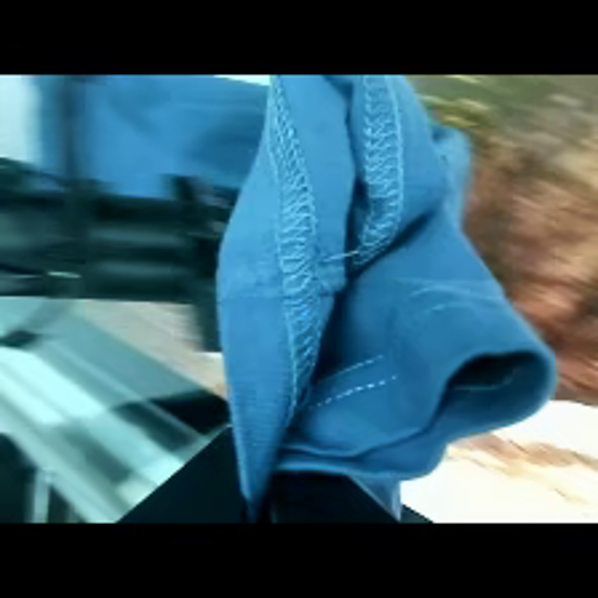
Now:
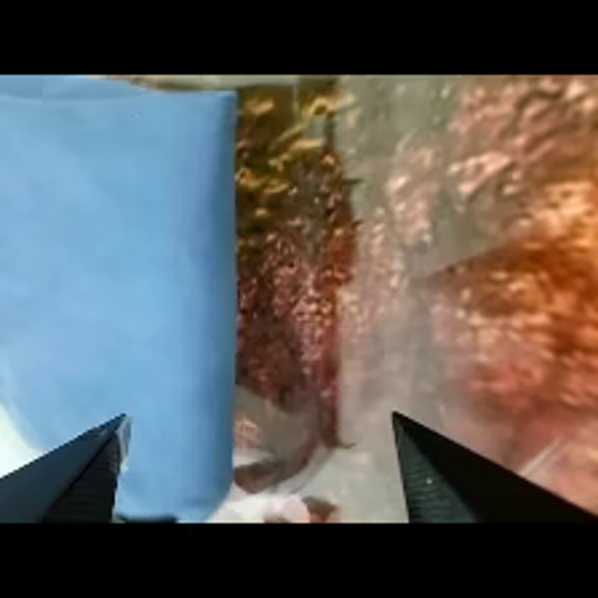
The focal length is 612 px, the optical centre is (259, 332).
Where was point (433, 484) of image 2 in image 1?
on the gripper
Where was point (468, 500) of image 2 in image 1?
on the gripper
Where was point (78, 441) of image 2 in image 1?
on the gripper
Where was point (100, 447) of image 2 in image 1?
on the gripper
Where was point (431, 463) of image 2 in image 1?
on the gripper
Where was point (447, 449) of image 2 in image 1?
on the gripper
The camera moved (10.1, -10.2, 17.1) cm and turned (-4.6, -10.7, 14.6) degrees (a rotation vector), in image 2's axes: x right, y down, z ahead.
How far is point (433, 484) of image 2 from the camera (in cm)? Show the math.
Same point in image 1: it moves with the camera, so can't triangulate
Estimated depth ≈ 15.9 cm
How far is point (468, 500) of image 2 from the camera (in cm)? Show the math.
Same point in image 1: it moves with the camera, so can't triangulate
Estimated depth ≈ 13.9 cm
